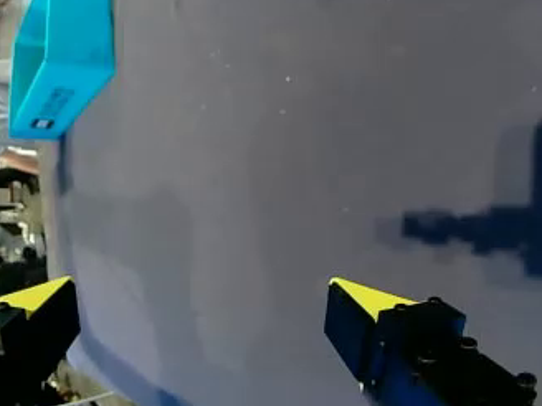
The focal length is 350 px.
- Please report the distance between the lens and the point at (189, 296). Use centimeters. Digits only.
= 45.4
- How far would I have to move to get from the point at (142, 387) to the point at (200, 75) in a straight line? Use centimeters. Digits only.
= 55.6
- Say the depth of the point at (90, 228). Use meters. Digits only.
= 0.654
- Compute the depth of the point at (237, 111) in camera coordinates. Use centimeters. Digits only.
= 37.9
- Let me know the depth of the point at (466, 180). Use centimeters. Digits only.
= 24.0
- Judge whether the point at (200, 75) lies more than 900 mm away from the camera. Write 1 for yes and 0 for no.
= 0
